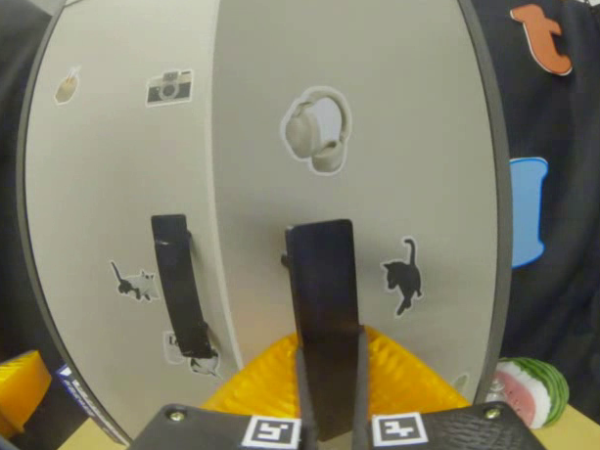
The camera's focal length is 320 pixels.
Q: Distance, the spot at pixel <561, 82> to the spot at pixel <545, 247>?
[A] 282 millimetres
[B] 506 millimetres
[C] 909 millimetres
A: B
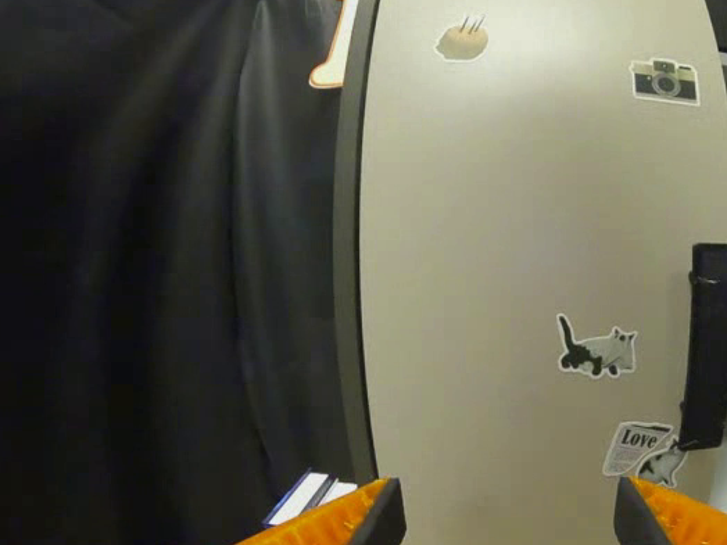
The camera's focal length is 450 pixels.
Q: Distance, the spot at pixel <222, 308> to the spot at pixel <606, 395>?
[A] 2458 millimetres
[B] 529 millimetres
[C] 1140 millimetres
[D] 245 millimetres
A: B
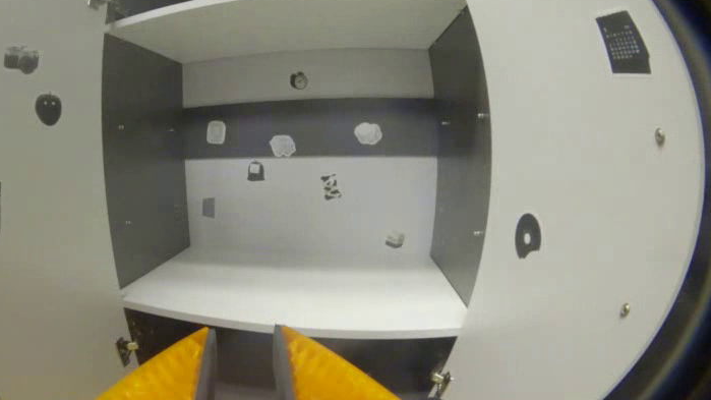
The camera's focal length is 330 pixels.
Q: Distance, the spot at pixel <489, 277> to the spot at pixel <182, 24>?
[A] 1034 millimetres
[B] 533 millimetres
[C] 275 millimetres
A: B
